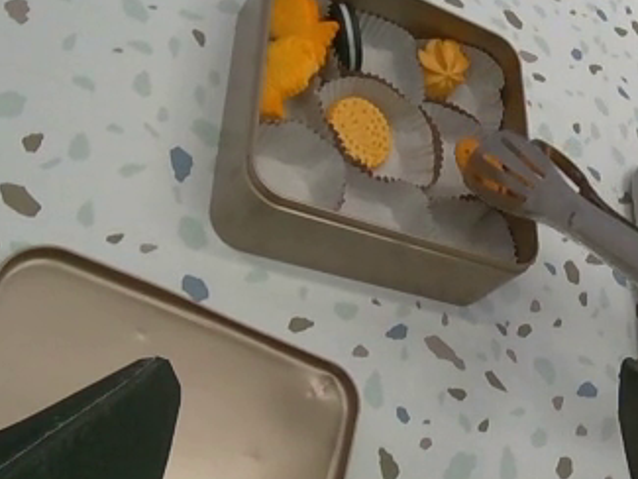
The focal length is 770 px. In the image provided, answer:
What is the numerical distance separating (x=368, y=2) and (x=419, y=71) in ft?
0.183

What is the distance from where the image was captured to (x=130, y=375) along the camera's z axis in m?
0.137

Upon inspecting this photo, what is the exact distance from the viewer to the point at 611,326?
0.527 metres

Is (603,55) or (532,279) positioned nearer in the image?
(532,279)

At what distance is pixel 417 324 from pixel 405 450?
7.6 cm

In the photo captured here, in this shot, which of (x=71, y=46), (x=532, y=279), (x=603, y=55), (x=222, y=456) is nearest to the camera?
(x=222, y=456)

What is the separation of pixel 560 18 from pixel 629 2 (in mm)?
126

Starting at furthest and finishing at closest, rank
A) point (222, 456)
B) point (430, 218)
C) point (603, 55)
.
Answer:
1. point (603, 55)
2. point (430, 218)
3. point (222, 456)

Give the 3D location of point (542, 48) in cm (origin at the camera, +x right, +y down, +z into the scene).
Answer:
(19.1, -16.4, 63.4)

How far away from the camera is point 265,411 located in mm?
391

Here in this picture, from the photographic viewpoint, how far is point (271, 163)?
44.6cm

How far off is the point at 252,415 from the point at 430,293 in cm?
13.4

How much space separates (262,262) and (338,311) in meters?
0.051

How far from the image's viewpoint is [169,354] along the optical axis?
384 mm

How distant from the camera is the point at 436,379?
17.50 inches

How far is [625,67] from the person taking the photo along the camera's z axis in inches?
26.81

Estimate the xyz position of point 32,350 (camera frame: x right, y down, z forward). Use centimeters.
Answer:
(-12.5, 4.9, 35.9)

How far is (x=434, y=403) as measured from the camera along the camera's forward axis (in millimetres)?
437

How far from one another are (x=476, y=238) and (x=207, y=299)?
17.2 centimetres

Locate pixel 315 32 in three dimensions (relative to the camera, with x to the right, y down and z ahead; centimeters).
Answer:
(-0.1, -12.6, 47.3)

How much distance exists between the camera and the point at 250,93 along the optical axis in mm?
413

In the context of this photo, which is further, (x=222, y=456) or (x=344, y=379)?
(x=344, y=379)

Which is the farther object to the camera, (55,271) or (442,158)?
(442,158)
